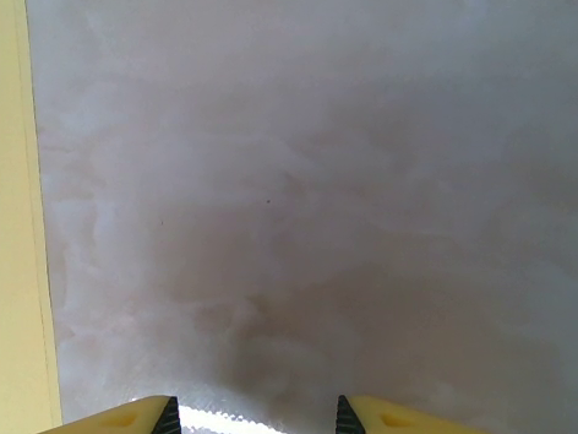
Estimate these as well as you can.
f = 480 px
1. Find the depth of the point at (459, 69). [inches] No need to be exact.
Depth: 3 in.
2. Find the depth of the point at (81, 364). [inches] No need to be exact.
Depth: 4 in.
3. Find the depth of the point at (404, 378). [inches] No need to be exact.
Depth: 4 in.
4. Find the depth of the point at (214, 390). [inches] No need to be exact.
Depth: 4 in.
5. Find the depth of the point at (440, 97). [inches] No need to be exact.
Depth: 3 in.
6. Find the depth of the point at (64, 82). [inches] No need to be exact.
Depth: 4 in.
